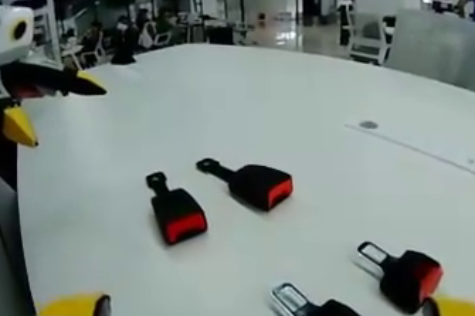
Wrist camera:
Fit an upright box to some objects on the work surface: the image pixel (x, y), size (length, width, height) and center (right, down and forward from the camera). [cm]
- black seat belt buckle: [407, 281], [8.4, 4.5, 2.9], [13.8, 10.0, 22.5] cm

